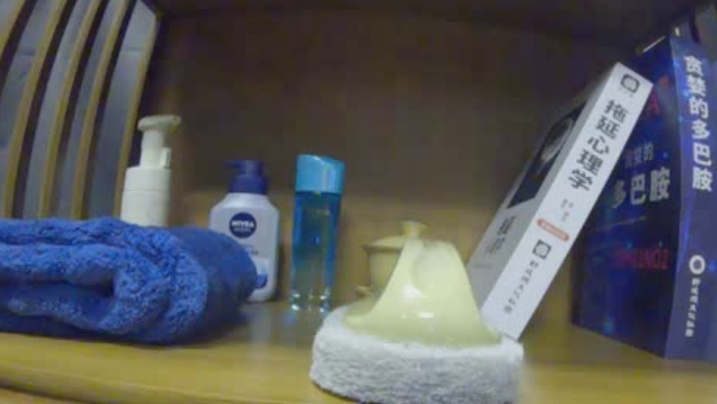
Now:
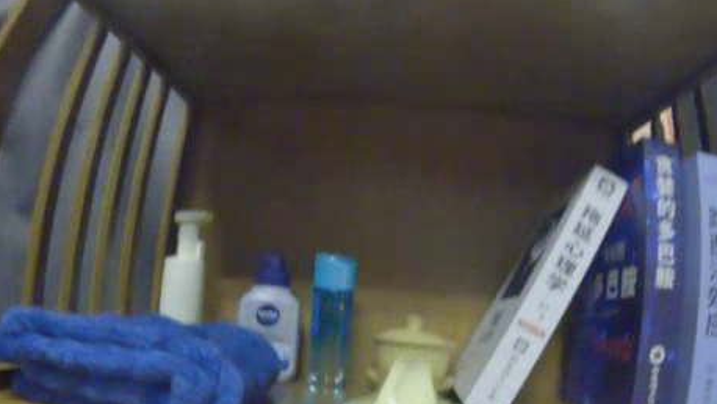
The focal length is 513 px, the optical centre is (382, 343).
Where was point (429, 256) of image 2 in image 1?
[424, 166]
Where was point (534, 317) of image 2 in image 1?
[556, 216]
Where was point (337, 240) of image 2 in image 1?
[322, 146]
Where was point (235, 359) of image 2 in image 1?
[198, 254]
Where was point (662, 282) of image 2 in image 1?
[700, 184]
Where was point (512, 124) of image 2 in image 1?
[513, 32]
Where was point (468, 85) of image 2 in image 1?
out of view
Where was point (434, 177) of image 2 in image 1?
[428, 83]
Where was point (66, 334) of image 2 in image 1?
out of view
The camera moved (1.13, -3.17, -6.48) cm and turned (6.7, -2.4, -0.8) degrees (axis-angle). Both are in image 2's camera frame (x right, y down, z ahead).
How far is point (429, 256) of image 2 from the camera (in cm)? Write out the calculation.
Match in image 1: (424, 166)
Lens distortion: too large to triangulate
Estimated depth ≈ 56.5 cm
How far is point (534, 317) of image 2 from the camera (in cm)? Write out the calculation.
Match in image 1: (556, 216)
Lens distortion: too large to triangulate
Estimated depth ≈ 38.7 cm
